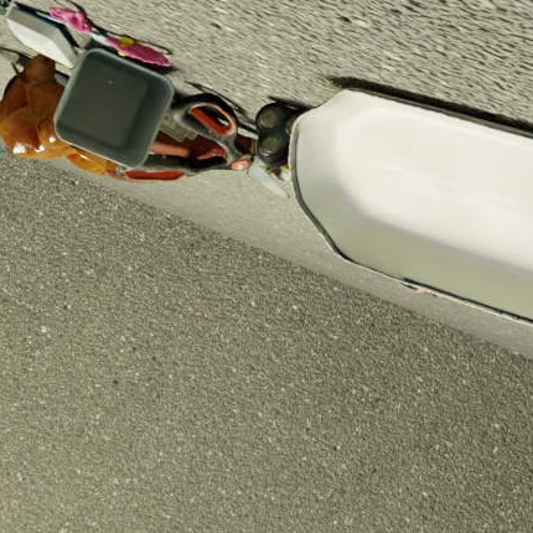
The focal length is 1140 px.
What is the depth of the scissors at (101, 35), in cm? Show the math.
Edge pixels: (53, 7), (170, 67)
True span parallel to the image plane ≈ 11.4 cm
Span in the image = √((170 - 53)² + (67 - 7)²) = 131 px
Depth = focal length × true span / span in the image = 1140 × 11.4 / 131 = 99.2 cm
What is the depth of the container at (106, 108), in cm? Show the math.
Edge pixels: (65, 86), (159, 127)
True span parallel to the image plane ≈ 9.7 cm
Span in the image = √((159 - 65)² + (127 - 86)²) = 103 px
Depth = focal length × true span / span in the image = 1140 × 9.7 / 103 = 107.4 cm
